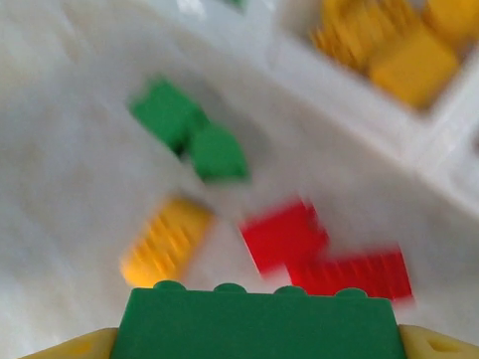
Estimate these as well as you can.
more distant of the green brick at <286, 358> / the yellow lego at <160, 256>: the yellow lego
true width of the yellow brick at <414, 69>: 38 mm
straight-line distance the yellow brick at <414, 69> to the yellow lego at <160, 256>: 181 mm
depth reading for the yellow brick at <414, 69>: 220 mm
